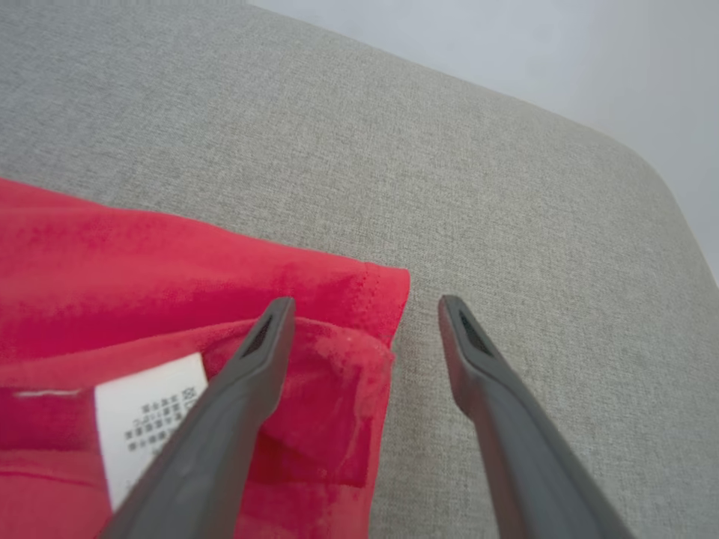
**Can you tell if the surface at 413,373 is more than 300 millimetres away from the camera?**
no

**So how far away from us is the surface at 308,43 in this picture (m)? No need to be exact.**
0.27

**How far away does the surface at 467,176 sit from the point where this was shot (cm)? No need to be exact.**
22

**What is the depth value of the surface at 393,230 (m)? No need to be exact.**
0.18

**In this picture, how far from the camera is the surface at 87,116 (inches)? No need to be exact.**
7

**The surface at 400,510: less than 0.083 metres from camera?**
no

